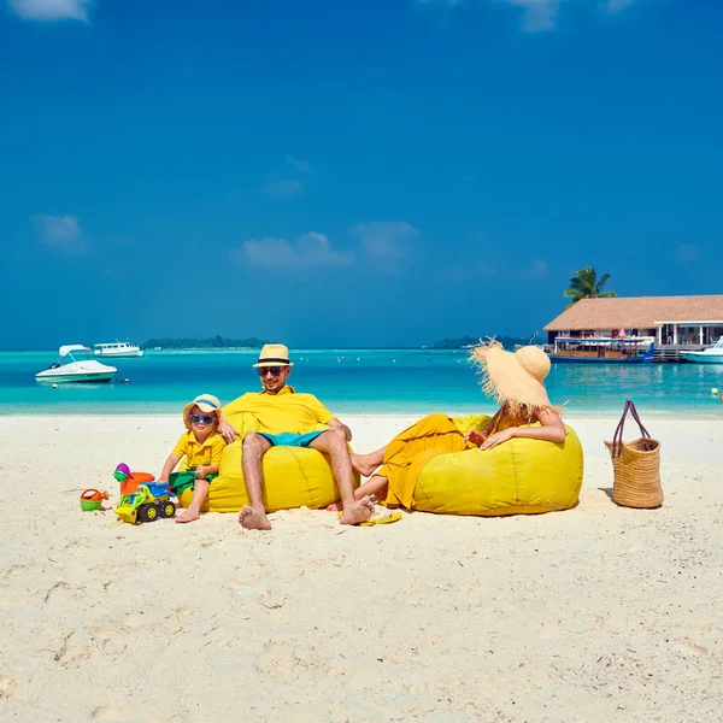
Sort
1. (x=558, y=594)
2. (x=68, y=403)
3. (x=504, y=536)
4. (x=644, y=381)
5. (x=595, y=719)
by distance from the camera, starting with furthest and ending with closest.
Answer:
(x=644, y=381) → (x=68, y=403) → (x=504, y=536) → (x=558, y=594) → (x=595, y=719)

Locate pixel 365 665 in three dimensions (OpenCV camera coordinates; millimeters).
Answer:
(17, 1218, 2730)

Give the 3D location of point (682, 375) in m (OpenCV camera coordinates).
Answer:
(14.99, 0.65, 31.84)

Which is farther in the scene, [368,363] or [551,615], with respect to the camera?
[368,363]

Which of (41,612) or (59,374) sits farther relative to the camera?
(59,374)

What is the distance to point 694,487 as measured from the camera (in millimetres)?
5988

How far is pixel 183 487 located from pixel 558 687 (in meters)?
3.41

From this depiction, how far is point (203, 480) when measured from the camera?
5.10 metres

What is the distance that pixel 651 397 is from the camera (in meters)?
21.2

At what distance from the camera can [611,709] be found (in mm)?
2398

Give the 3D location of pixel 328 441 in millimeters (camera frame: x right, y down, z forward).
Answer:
(-247, 597, 5086)

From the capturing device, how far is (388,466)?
17.1 feet

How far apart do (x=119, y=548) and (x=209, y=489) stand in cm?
93

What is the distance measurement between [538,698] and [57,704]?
1729mm

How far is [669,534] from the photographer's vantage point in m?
4.52

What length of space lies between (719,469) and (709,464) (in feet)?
0.93

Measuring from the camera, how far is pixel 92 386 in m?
30.4

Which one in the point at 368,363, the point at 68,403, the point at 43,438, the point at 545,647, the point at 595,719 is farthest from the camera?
the point at 368,363

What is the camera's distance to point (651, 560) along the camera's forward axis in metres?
3.98

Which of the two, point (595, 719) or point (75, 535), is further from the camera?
point (75, 535)

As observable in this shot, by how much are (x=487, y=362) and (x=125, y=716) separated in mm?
3704

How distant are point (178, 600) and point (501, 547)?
197 cm

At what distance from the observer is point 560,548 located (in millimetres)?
4223
